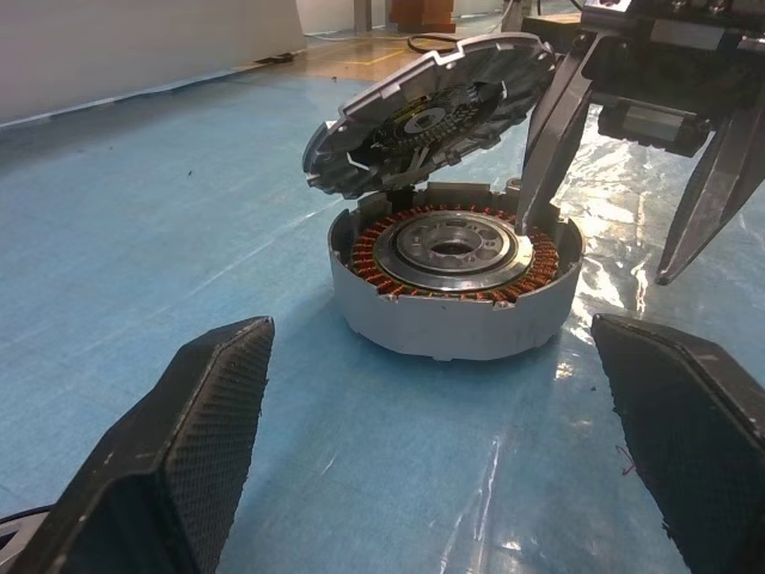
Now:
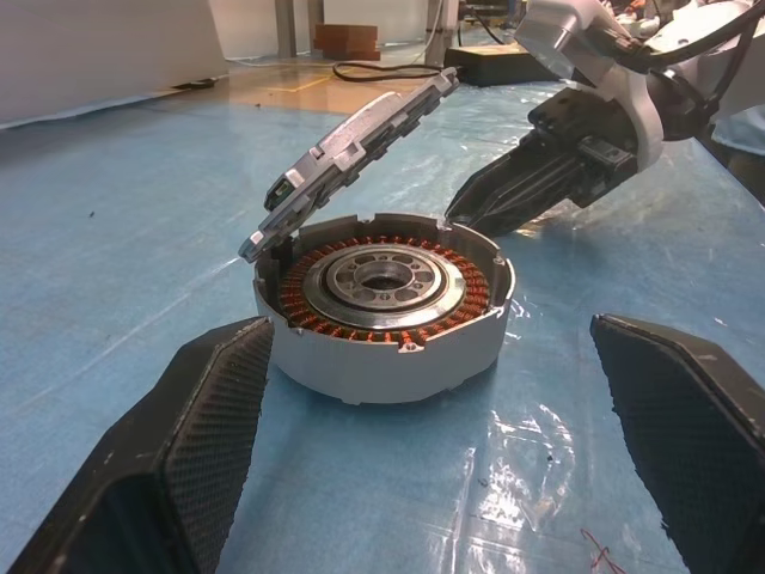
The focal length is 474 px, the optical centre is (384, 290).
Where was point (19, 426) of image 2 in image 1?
[142, 333]
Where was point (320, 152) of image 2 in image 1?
moved
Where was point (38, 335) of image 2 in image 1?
[152, 268]
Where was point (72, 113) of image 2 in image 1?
[167, 86]
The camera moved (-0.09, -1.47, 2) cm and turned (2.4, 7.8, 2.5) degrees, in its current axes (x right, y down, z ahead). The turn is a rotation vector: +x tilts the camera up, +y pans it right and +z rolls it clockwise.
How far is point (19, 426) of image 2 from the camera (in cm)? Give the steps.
In image 1: (142, 333)
Lens distortion: small
With the camera's turn undone = (142, 333) rotated by (-2.4, -7.8, -2.5) degrees = (55, 371)
Shift in y = 371 - 426 = -55 px
Pixels from centre = 371 - 290 = 81 px
Depth = (focal length · move down - pixels from centre · move ahead) / shift = (474 · (-1.47) - 81 · 2) / (-55) = (-696.78 - 162) / (-55) = -858.78 / (-55) = 15.6 cm
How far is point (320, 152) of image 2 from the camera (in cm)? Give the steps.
In image 1: it moved, so can't triangulate
Estimated depth ≈ 14.0 cm
